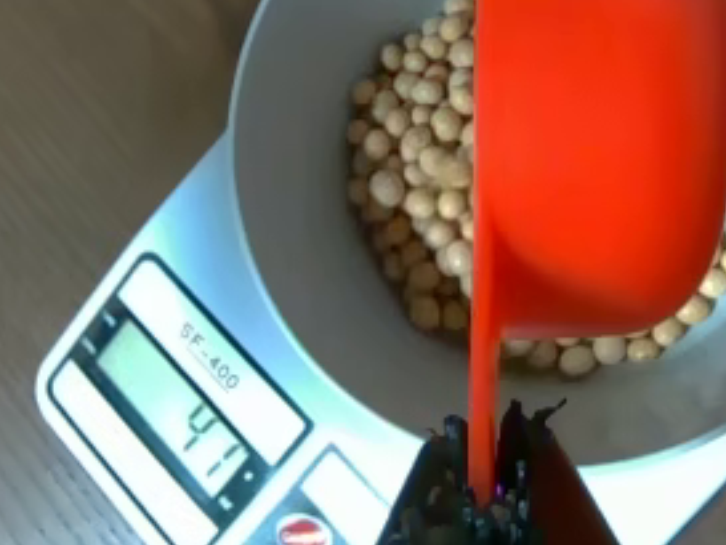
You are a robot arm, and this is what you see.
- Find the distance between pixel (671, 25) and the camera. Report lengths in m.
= 0.090
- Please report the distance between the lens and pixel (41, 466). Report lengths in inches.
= 11.0
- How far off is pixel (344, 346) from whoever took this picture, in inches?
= 6.6
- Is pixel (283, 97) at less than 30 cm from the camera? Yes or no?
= Yes
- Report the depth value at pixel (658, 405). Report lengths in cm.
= 15.6
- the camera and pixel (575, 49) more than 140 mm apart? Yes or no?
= No
